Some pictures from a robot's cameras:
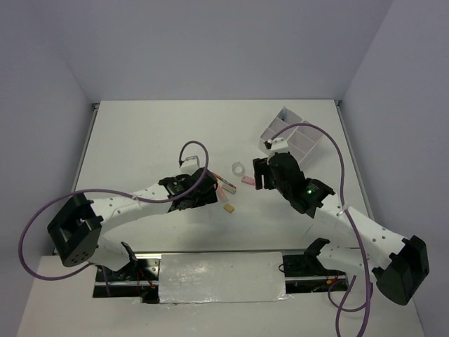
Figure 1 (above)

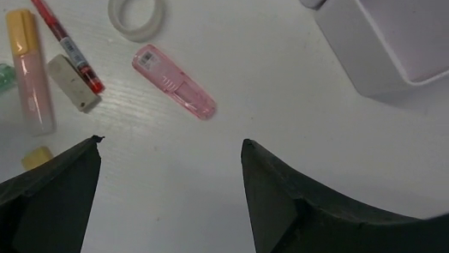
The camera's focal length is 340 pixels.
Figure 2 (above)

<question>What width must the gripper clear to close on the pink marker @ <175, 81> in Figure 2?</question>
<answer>2.4 centimeters</answer>
